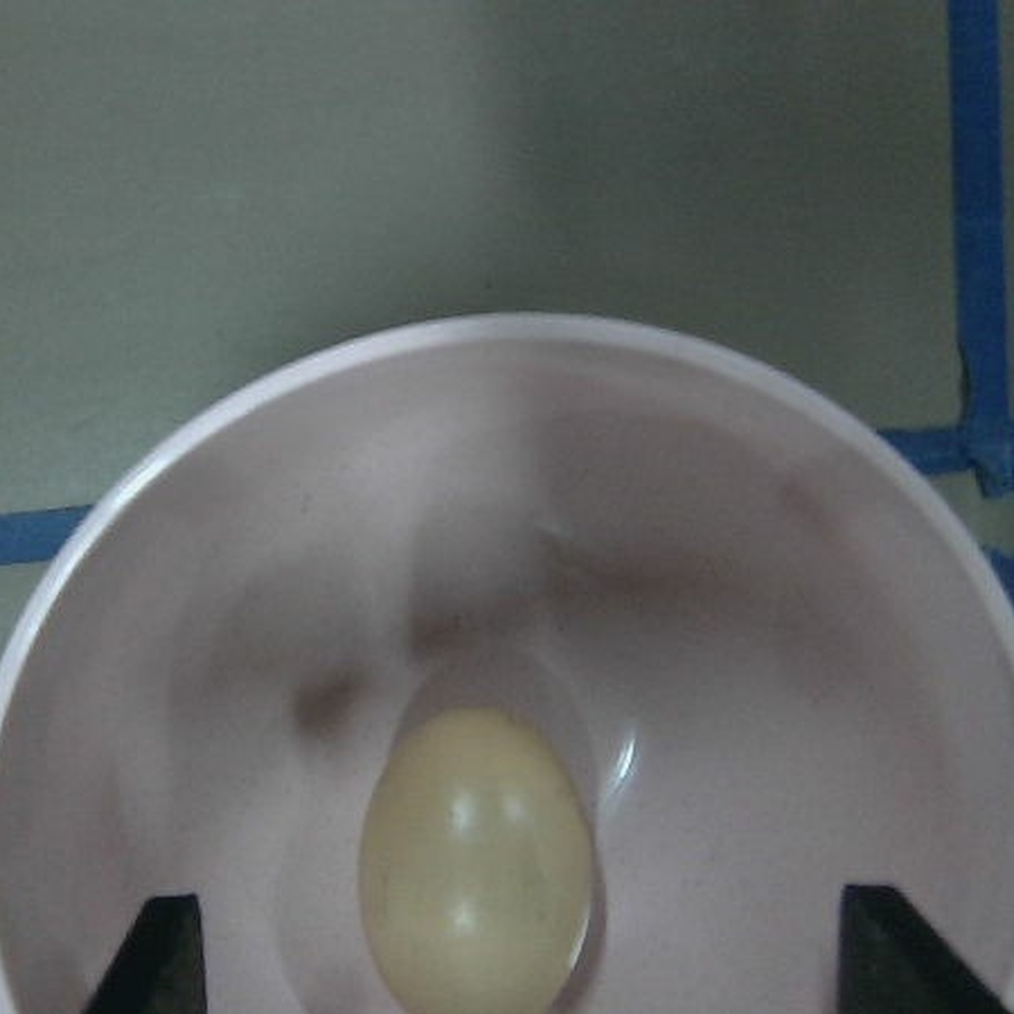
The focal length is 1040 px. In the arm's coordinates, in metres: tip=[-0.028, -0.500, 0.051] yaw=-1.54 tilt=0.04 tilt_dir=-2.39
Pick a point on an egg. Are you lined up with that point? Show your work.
Egg: pixel (474, 877)
Going straight down, the gripper lands at: (501, 866)
Error right in the picture ≈ -0.004 m
Error up in the picture ≈ -0.002 m
Picture right, in the arm's axes = (cos(yaw), sin(yaw)) = (cos(-1.54), sin(-1.54)) = (0.031, -1.000)
Picture up, in the arm's axes = (-sin(yaw), cos(yaw)) = (1.000, 0.031)
Move = error right × picture right + error up × picture up = -0.004 × (0.031, -1.000) + (-0.002) × (1.000, 0.031) = (-0.002, 0.004) m
Target = tip + move = (-0.028, -0.500) + (-0.002, 0.004) = (-0.030, -0.496) m
Distance to move = √((-0.002)² + 0.004²) = 0.004 m
Lined up (within 0.02 m)? 0.004 < 0.02, so yes
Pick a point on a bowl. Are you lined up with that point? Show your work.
Bowl: pixel (602, 530)
Going straight down, the gripper lands at: (501, 866)
Error right in the picture ≈ 0.022 m
Error up in the picture ≈ 0.054 m
Picture right, in the arm's axes = (cos(yaw), sin(yaw)) = (cos(-1.54), sin(-1.54)) = (0.031, -1.000)
Picture up, in the arm's axes = (-sin(yaw), cos(yaw)) = (1.000, 0.031)
Move = error right × picture right + error up × picture up = 0.022 × (0.031, -1.000) + 0.054 × (1.000, 0.031) = (0.055, -0.020) m
Target = tip + move = (-0.028, -0.500) + (0.055, -0.020) = (0.027, -0.520) m
Distance to move = √(0.055² + (-0.020)²) = 0.059 m
Lined up (within 0.02 m)? 0.059 ≥ 0.02, so no
